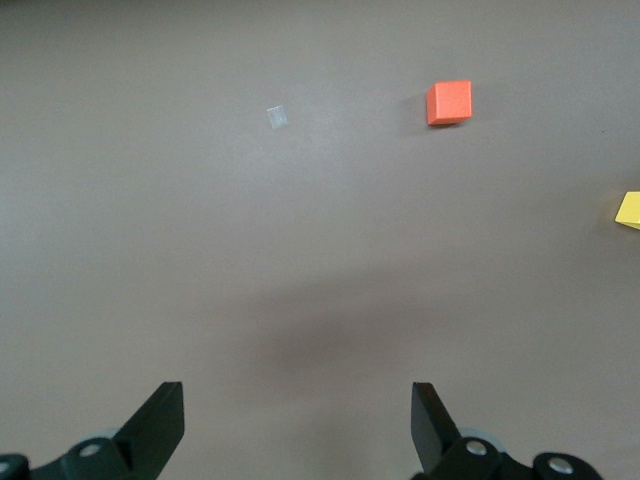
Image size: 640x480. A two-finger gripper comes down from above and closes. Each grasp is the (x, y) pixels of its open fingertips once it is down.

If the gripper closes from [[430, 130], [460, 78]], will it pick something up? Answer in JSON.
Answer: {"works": true}

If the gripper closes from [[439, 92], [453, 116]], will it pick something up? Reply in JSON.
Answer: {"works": false, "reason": "too_narrow"}

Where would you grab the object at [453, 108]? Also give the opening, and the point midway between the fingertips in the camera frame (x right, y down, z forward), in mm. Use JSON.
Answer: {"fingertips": [[431, 76], [461, 132]], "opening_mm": 90, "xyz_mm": [176, -200, 552]}

